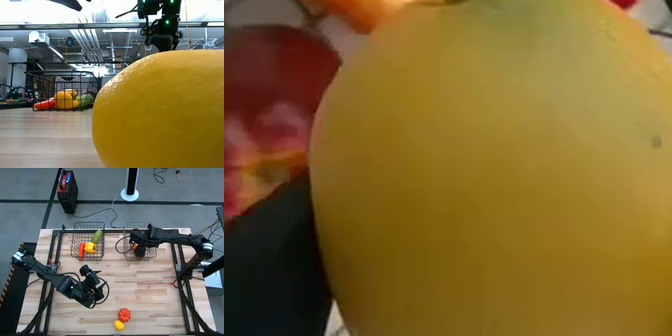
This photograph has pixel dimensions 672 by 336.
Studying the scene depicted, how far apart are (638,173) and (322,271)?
4.4cm

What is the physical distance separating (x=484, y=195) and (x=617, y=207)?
0.01m

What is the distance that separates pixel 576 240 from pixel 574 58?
0.070 ft

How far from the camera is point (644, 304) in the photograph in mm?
79

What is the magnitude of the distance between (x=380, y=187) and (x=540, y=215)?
1.9 centimetres

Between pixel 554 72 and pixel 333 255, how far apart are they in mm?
37

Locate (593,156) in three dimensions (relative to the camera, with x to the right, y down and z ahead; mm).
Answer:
(17, -1, 77)

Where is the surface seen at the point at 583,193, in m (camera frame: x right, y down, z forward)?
(0.015, 0.003, 0.076)

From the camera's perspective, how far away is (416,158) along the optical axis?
79mm

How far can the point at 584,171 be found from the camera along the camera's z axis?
0.250 feet

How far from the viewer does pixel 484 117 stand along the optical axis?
0.253ft

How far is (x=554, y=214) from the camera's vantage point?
76mm

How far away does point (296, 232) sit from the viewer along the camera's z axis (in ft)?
0.28

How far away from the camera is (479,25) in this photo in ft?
0.27

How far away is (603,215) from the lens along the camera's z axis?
0.08 metres

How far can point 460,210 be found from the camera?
3.05 inches

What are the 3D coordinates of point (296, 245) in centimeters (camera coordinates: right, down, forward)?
(-1.8, 0.9, 8.4)
